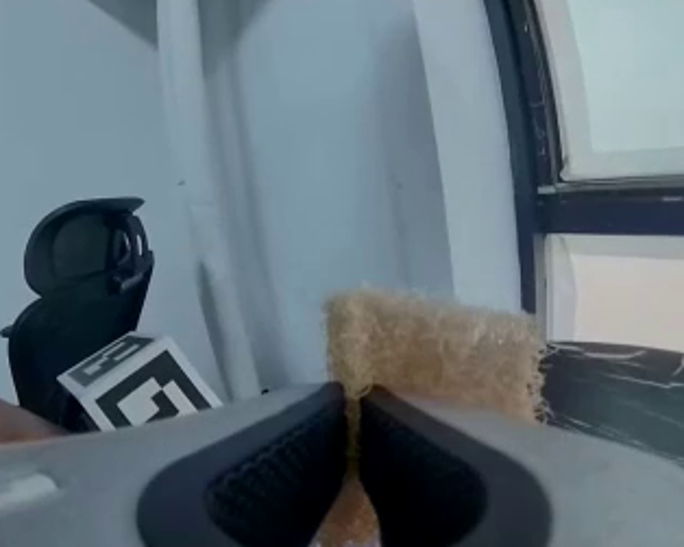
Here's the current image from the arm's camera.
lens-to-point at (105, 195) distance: 108 centimetres
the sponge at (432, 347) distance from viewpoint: 11 centimetres
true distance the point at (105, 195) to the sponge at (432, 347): 138 centimetres
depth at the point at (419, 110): 45 centimetres
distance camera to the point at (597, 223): 54 centimetres
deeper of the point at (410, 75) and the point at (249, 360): the point at (249, 360)
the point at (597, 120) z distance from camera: 52 centimetres
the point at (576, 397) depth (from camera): 35 centimetres
